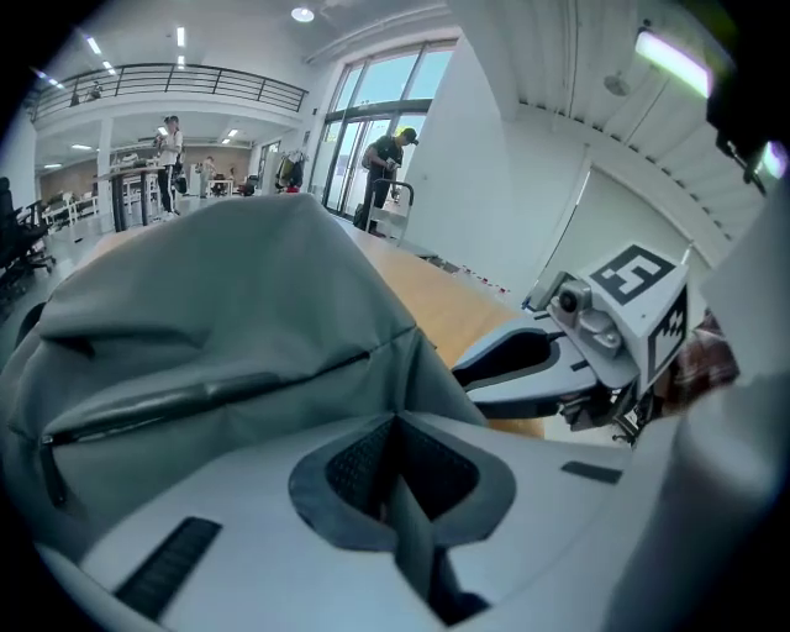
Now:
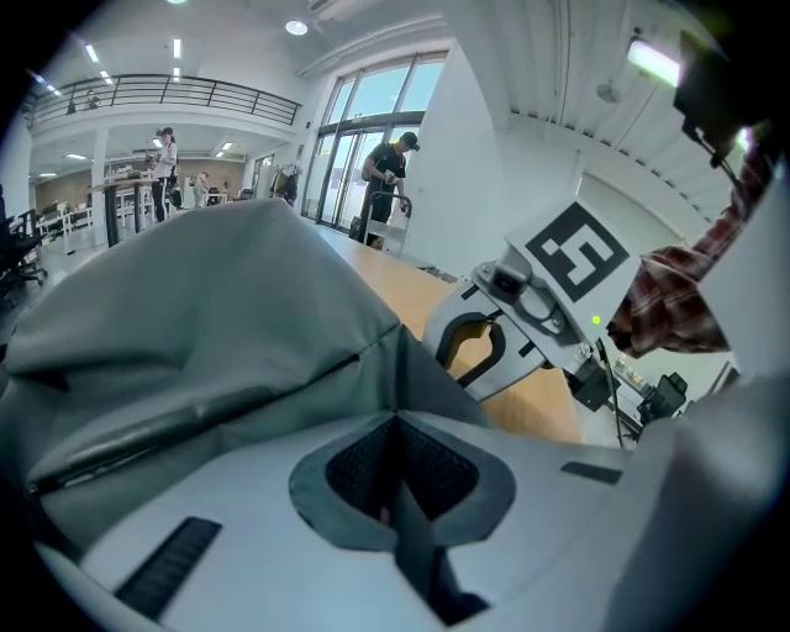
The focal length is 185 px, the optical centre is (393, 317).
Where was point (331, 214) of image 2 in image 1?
[336, 201]
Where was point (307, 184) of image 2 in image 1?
[314, 171]
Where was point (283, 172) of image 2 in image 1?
[289, 158]
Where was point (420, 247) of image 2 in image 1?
[420, 234]
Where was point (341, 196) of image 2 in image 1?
[346, 183]
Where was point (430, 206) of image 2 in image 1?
[433, 194]
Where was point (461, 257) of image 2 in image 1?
[464, 248]
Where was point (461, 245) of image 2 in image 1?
[463, 235]
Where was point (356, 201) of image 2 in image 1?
[361, 188]
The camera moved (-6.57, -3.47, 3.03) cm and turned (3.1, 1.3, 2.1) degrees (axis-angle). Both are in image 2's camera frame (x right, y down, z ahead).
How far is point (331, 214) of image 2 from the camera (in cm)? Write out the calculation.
Match in image 1: (336, 201)
Lens distortion: too large to triangulate
Depth ≈ 408.0 cm
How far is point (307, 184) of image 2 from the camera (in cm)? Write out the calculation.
Match in image 1: (314, 171)
Lens distortion: too large to triangulate
Depth ≈ 419.8 cm
